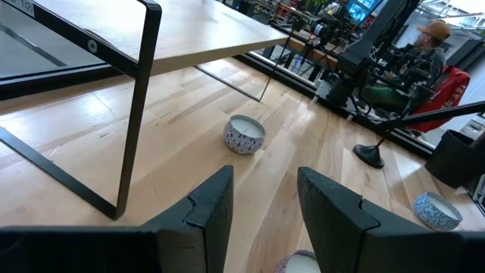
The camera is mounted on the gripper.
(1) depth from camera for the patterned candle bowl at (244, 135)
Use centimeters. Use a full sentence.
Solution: Relative to the camera, the patterned candle bowl at (244, 135) sits at a depth of 34.2 centimeters.
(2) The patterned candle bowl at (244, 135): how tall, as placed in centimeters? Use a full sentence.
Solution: In this pose, the height of the patterned candle bowl at (244, 135) is 3.6 centimeters.
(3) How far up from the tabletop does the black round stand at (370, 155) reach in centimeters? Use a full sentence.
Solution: As it sits, the black round stand at (370, 155) is 1.7 centimeters tall.
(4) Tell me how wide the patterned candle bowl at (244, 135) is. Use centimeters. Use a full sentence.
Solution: The estimated width of the patterned candle bowl at (244, 135) is 5.9 centimeters.
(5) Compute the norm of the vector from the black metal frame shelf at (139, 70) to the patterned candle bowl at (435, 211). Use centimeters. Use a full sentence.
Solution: In the real scene, the black metal frame shelf at (139, 70) and the patterned candle bowl at (435, 211) are separated by 46.1 centimeters, point to point.
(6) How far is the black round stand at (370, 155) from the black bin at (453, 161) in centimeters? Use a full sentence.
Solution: Measured in 3D, the distance from the black round stand at (370, 155) to the black bin at (453, 161) is 22.8 centimeters.
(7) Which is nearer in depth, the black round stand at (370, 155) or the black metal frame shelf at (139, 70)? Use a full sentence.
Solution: Between the black round stand at (370, 155) and the black metal frame shelf at (139, 70), the lens is nearest to the black metal frame shelf.
